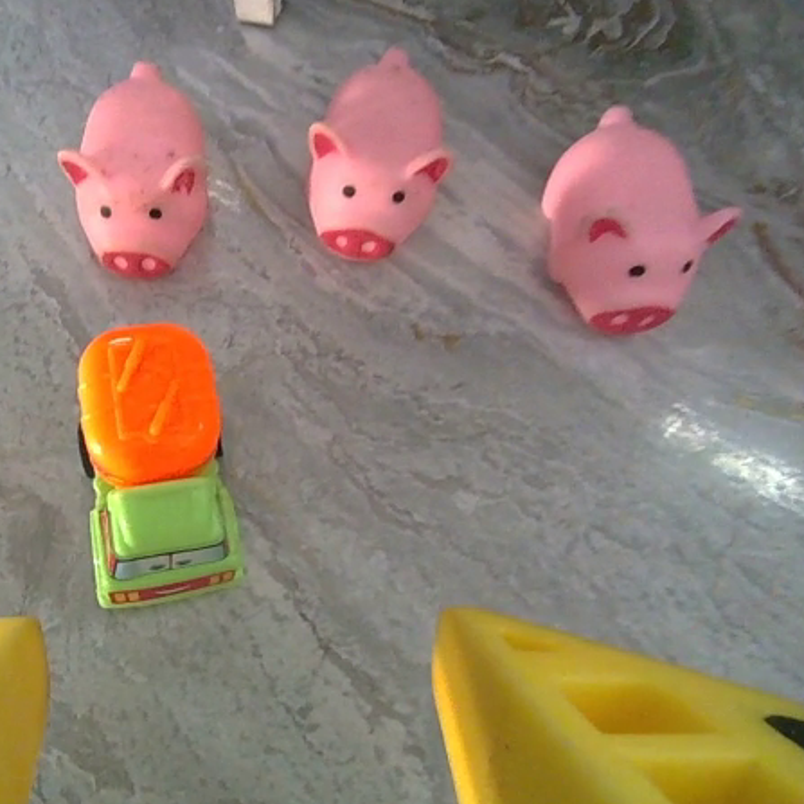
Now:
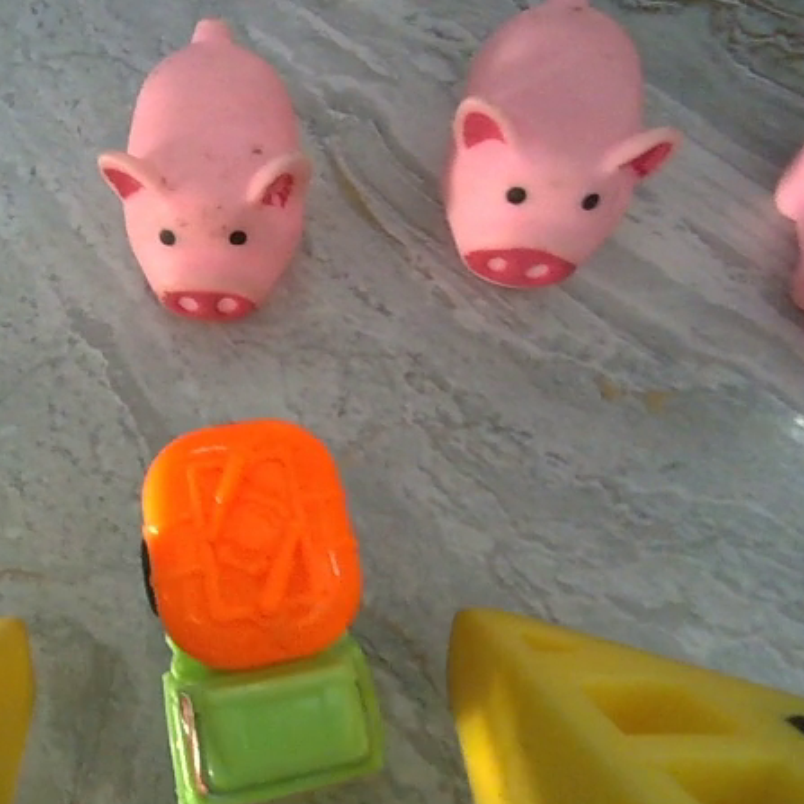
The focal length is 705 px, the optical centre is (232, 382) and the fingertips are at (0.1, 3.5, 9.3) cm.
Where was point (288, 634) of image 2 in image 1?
[167, 452]
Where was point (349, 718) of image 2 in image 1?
[206, 509]
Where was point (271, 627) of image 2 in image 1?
[155, 446]
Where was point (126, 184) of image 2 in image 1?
[77, 173]
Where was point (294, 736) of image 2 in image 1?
[169, 521]
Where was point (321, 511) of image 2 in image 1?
[194, 378]
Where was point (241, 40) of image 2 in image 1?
[169, 77]
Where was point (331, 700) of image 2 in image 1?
[196, 500]
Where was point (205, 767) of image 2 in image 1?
[113, 549]
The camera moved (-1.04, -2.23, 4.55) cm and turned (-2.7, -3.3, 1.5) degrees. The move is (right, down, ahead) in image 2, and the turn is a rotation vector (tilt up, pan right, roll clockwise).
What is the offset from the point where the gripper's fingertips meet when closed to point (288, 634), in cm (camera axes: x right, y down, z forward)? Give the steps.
In image 1: (167, 452)
Lens distortion: small
Without the rotation = (167, 452) rotated by (2.7, 3.3, -1.5) degrees = (209, 420)
Parallax in y = 420 - 634 = -214 px
Pixels from centre = 420 - 382 = 38 px
Depth = (focal length × move down - pixels from centre × move ahead) / parallax = (705 × (-2.23) - 38 × 4.55) / (-214) = (-1572.15 - 172.9) / (-214) = -1745.05 / (-214) = 8.2 cm
Right of the camera = (x - centre x) × depth / focal length = (288 - 232) × 8.2 / 705 = 0.7 cm
Down from the camera = (y - centre y) × depth / focal length = (634 - 382) × 8.2 / 705 = 2.9 cm
Offset = (right, down, depth) - fingertips = (0.7, 2.9, 8.2) - (0.1, 3.5, 9.3) = (0.6, -0.6, -1.1) cm
If I closed now, would that point be between the fingertips? maybe
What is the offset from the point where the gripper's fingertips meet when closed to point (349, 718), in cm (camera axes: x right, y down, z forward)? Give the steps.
In image 1: (206, 509)
Lens distortion: small
Without the rotation = (206, 509) rotated by (2.7, 3.3, -1.5) degrees = (250, 475)
Parallax in y = 475 - 718 = -243 px
Pixels from centre = 475 - 382 = 93 px
Depth = (focal length × move down - pixels from centre × move ahead) / parallax = (705 × (-2.23) - 93 × 4.55) / (-243) = (-1572.15 - 423.15) / (-243) = -1995.3 / (-243) = 8.2 cm
Right of the camera = (x - centre x) × depth / focal length = (349 - 232) × 8.2 / 705 = 1.4 cm
Down from the camera = (y - centre y) × depth / focal length = (718 - 382) × 8.2 / 705 = 3.9 cm
Offset = (right, down, depth) - fingertips = (1.4, 3.9, 8.2) - (0.1, 3.5, 9.3) = (1.3, 0.4, -1.1) cm
If I closed now, would that point be between the fingertips? yes
